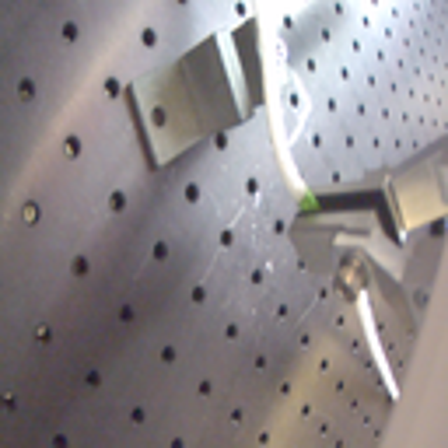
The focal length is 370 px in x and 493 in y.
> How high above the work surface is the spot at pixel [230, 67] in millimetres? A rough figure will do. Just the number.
28
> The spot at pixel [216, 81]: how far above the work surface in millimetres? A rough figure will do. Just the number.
21
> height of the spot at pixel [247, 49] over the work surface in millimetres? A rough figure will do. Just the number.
22
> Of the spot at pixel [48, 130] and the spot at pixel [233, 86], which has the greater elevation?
spot at pixel [233, 86]
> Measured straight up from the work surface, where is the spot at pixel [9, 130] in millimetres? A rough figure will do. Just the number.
0
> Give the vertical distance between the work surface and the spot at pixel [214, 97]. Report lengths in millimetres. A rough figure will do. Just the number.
17
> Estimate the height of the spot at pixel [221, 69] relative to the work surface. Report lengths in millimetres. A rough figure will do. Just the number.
26
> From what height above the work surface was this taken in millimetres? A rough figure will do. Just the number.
142
